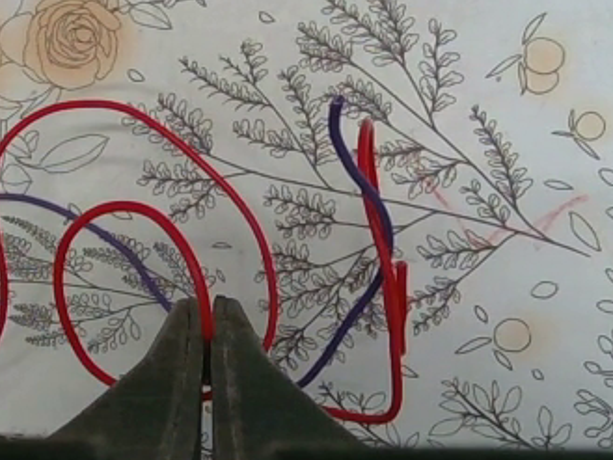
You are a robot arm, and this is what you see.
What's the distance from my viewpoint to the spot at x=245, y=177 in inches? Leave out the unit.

7.6

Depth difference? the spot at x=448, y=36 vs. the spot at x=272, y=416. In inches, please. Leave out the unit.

3.9

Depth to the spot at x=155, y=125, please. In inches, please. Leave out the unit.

7.5

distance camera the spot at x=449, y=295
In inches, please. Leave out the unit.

7.6

